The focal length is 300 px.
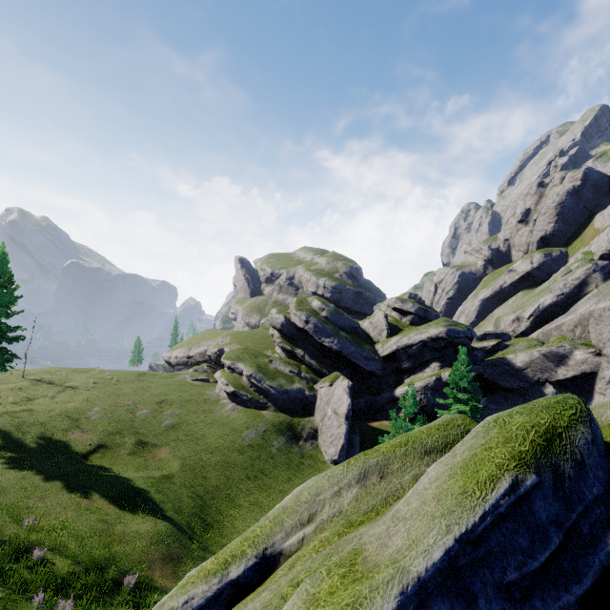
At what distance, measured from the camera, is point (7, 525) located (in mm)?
16453

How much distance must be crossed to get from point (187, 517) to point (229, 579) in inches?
904

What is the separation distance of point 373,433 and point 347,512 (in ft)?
114

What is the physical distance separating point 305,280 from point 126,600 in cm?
6097

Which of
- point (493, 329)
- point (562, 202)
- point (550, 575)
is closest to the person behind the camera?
point (550, 575)

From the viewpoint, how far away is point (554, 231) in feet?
219

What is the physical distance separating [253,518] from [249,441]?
9058mm

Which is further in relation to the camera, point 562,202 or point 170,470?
point 562,202

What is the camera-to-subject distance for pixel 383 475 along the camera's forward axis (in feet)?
15.3

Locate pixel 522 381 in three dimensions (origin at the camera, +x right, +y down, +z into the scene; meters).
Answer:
(26.49, 9.33, 37.09)

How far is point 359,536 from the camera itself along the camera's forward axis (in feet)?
12.3

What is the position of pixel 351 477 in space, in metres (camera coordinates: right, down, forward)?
(0.72, 2.68, 4.75)

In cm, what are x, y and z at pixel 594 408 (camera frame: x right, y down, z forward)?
(467, 167, 493)

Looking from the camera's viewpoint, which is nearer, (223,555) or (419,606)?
(419,606)

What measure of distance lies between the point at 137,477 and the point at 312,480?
26.3 metres

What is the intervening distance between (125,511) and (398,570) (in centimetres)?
2473

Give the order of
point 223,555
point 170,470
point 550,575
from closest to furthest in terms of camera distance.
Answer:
point 550,575 → point 223,555 → point 170,470

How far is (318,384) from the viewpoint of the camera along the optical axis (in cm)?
4081

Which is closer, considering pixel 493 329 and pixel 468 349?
pixel 468 349

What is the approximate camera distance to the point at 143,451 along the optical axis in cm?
2934

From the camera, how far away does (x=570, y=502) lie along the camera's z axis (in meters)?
3.11

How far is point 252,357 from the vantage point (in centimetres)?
4462

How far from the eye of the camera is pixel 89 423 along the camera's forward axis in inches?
1215
